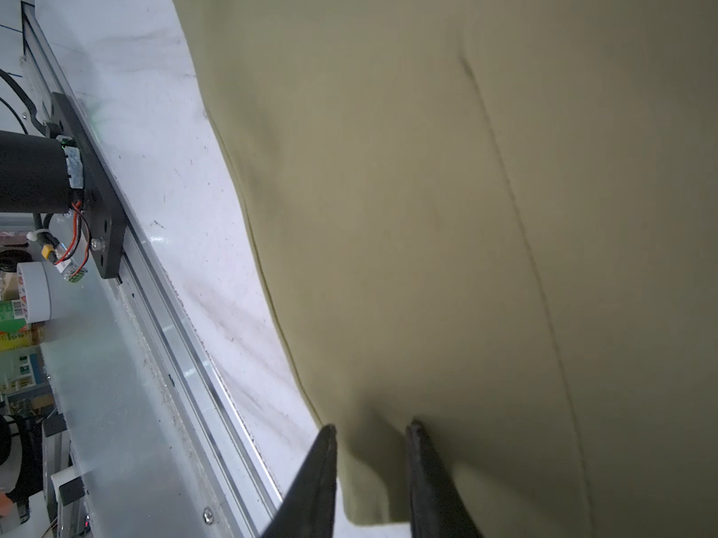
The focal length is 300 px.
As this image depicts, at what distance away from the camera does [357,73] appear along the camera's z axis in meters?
0.090

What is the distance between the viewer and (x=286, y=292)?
0.419ft

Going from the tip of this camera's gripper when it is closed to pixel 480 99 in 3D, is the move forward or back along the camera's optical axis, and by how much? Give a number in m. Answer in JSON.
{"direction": "back", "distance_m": 0.025}

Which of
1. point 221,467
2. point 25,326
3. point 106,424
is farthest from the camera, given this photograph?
point 25,326

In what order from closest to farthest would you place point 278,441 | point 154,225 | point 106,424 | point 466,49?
point 466,49, point 278,441, point 154,225, point 106,424

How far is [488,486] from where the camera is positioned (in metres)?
0.084

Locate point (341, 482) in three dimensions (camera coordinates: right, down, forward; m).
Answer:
(-0.006, 0.077, 0.118)

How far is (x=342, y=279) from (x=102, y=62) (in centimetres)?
28.8

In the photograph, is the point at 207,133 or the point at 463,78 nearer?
the point at 463,78

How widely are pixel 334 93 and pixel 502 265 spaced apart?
0.071 metres

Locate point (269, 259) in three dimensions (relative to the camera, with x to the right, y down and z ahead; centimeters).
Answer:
(-3.8, -0.4, 13.2)

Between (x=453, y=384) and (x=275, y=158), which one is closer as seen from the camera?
(x=453, y=384)

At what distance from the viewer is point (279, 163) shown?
0.382 feet

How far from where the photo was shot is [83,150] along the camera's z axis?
10.71 inches

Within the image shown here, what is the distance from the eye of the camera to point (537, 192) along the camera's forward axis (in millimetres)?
66

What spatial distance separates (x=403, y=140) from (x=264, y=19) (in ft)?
0.259

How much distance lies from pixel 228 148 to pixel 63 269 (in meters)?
0.286

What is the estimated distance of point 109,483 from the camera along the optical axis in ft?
1.195

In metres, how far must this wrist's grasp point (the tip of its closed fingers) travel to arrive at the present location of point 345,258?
0.055

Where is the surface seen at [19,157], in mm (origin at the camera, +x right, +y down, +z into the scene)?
(-262, -81, 246)

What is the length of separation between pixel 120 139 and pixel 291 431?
0.243 meters

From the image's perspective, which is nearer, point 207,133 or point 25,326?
point 207,133

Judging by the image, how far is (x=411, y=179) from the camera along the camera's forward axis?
0.083 m

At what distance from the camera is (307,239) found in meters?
0.113

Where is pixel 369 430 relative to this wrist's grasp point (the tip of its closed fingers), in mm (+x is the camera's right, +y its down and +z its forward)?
(-1, 3, 12)

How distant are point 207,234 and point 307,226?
0.089m

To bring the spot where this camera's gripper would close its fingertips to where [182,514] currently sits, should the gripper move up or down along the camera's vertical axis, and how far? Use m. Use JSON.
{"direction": "down", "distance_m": 0.121}
